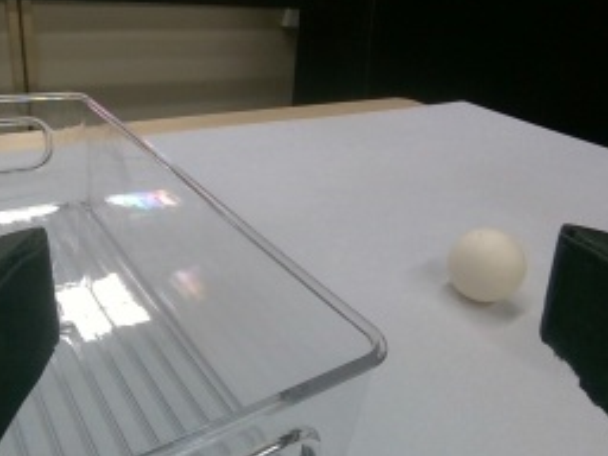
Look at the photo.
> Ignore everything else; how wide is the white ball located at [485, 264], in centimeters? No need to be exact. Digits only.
4
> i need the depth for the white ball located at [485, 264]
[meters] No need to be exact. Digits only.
0.26
